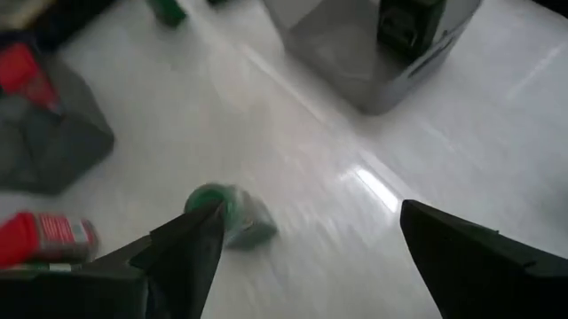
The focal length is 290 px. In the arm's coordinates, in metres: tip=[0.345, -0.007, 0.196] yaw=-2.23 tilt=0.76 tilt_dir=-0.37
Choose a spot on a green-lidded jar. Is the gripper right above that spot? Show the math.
Green-lidded jar: at (249, 222)
Where the gripper would land: (348, 247)
Gap right in the image ≈ -0.073 m
Gap up in the image ≈ 0.014 m
Image right, in the arm's axes = (cos(yaw), sin(yaw)) = (cos(-2.23), sin(-2.23)) = (-0.612, -0.790)
Image up, in the arm's axes = (-sin(yaw), cos(yaw)) = (0.790, -0.612)
Move = gap right × image right + gap up × image up = -0.073 × (-0.612, -0.790) + 0.014 × (0.790, -0.612) = (0.056, 0.049) m
Target = tip + move = (0.345, -0.007) + (0.056, 0.049) = (0.401, 0.042) m
Length of the move = √(0.056² + 0.049²) = 0.074 m
Lined up (within 0.02 m)? 0.074 ≥ 0.02, so no
